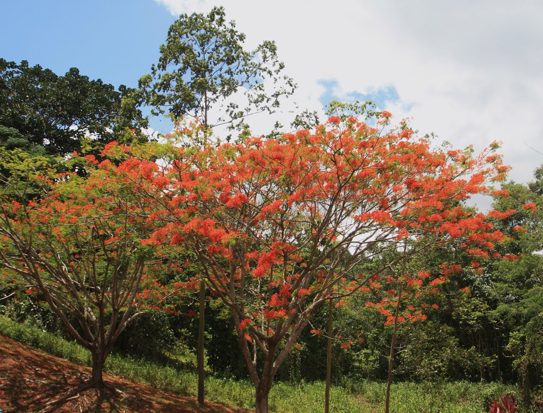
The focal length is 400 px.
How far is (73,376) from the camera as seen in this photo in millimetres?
8500

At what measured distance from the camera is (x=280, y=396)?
37.9 ft

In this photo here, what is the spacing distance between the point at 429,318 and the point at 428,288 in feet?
17.9

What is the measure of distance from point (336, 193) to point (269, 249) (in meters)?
1.82

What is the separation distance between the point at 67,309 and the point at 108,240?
1.71 metres

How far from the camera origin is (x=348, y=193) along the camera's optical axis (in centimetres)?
733

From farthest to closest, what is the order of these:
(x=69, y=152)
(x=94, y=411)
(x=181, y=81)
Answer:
(x=69, y=152) → (x=181, y=81) → (x=94, y=411)

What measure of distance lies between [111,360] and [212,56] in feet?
35.1

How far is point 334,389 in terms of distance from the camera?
514 inches

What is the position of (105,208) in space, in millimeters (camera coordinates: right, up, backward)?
(-3173, -30, -7668)

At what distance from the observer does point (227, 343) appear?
523 inches

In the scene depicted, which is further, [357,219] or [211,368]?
[211,368]

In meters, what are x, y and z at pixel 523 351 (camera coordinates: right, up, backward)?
(8.50, -4.88, -13.49)

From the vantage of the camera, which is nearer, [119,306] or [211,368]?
[119,306]

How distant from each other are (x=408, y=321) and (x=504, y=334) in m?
6.13

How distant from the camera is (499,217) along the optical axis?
7352 millimetres

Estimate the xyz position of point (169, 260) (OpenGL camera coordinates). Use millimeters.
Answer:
(-2469, -1315, -9734)

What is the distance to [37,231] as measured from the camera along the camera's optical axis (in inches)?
303

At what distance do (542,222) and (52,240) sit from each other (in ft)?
39.7

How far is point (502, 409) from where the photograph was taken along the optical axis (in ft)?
20.0

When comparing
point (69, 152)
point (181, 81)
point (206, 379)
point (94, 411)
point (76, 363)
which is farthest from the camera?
point (69, 152)

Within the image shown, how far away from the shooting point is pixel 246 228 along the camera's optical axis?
7406 millimetres
